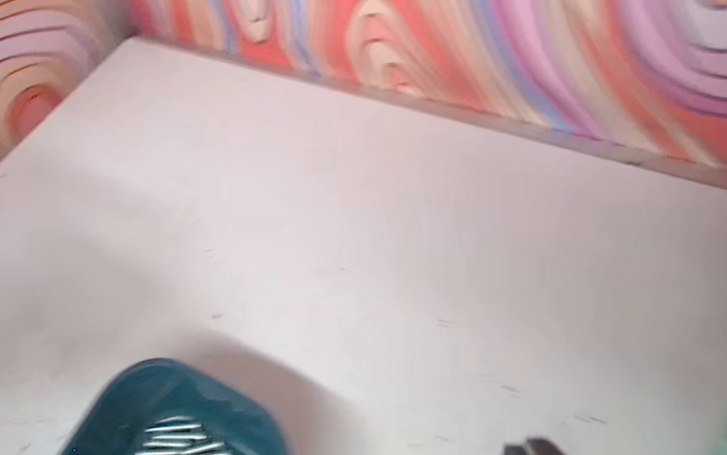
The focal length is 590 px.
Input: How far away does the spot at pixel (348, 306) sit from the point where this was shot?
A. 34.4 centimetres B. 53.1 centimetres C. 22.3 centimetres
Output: B
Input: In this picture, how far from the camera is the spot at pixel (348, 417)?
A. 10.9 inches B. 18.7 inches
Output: B
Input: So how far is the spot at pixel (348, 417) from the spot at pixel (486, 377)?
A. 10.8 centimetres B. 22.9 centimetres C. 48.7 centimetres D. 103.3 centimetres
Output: A
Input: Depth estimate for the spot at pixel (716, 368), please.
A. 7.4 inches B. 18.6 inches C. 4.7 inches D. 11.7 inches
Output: B
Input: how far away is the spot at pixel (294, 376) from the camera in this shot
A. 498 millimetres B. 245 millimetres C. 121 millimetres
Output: A
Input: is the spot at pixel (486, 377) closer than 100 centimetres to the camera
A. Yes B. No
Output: A
